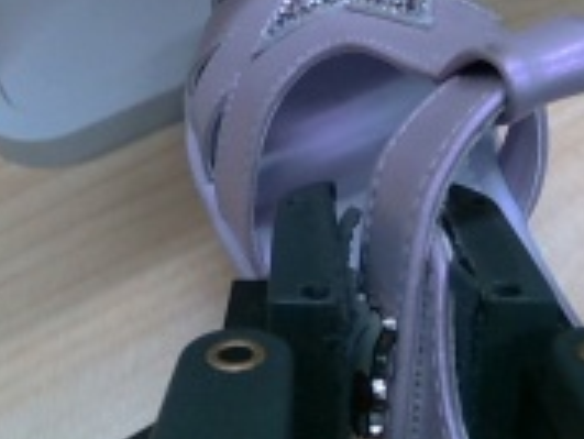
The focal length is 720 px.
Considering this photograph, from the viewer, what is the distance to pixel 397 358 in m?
0.081

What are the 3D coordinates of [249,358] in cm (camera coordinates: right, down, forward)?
(-0.4, 1.3, 7.0)

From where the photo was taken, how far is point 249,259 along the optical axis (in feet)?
0.432

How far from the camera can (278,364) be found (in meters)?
0.069

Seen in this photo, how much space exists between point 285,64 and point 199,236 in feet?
0.256

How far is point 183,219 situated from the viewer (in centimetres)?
18.8

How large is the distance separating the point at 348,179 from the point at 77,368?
77mm

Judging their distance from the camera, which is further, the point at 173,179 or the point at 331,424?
the point at 173,179

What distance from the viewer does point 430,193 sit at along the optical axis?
84 mm

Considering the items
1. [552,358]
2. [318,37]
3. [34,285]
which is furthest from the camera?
[34,285]

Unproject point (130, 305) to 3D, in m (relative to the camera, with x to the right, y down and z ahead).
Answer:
(-0.039, 0.021, 0.175)

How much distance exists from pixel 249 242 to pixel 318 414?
0.055 metres

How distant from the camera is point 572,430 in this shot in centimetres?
6.5

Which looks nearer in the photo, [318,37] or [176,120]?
[318,37]

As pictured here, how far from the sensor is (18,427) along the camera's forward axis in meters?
0.160

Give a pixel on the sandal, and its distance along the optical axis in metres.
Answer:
(351, 18), 0.115 metres

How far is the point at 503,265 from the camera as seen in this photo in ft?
0.267

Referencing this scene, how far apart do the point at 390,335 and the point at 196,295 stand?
10.0cm
